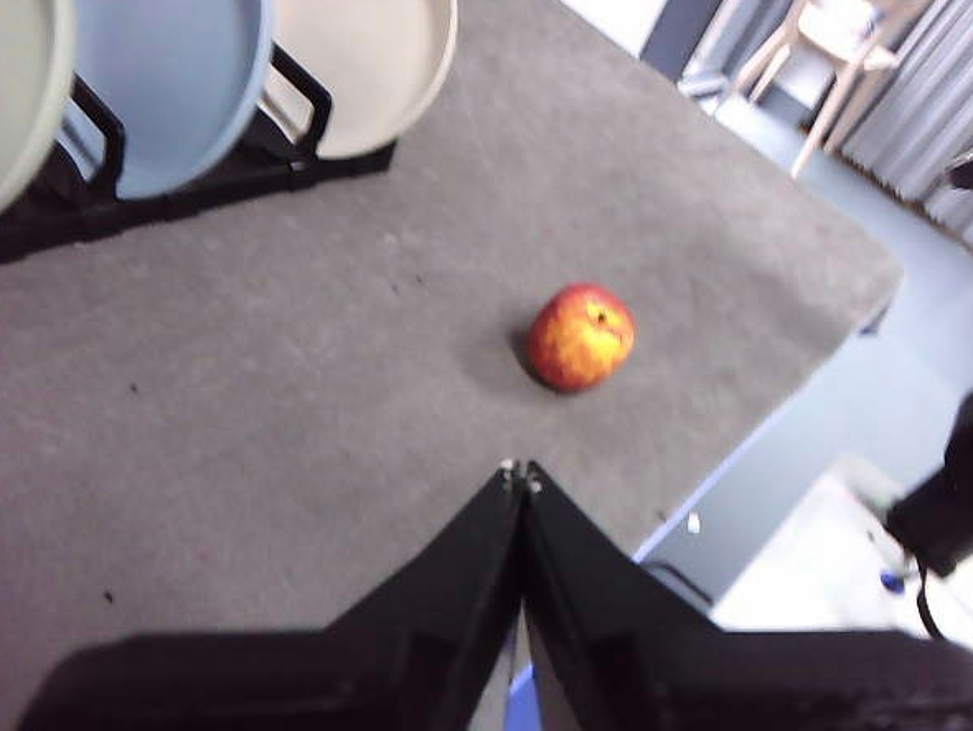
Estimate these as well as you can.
- Can you tell me which way the gripper should slide sideways to avoid the green plate at (12, 65)?
A) left
B) right
- B
- Is the apple within the 20 centimeters mark from the gripper's fingertips when measured in a straight line?
A) No
B) Yes
- A
- So if the arm pushes the gripper 47 centimeters forward, do the fingertips end up past the green plate at (12, 65) or not?
A) No
B) Yes
- B
- In the displayed image, does the green plate at (12, 65) lie down or up relative to the apple?
A) down
B) up
- B
